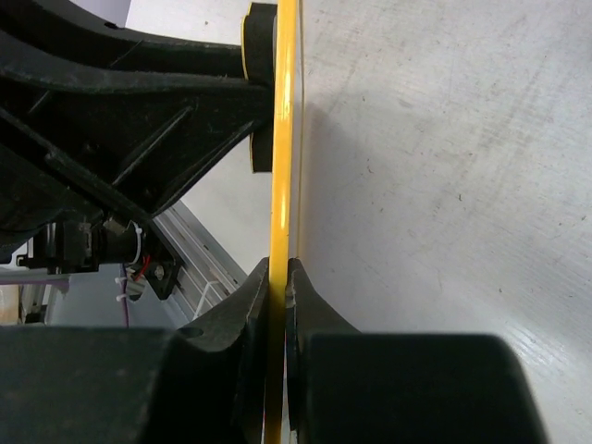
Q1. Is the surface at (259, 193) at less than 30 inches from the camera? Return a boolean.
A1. true

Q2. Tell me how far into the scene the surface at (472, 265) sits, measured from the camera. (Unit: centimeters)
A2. 22.8

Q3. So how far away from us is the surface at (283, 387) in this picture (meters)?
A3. 0.103

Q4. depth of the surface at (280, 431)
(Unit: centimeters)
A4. 10.1

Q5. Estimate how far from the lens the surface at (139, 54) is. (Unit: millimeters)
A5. 168

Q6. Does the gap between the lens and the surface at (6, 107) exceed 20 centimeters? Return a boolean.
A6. false

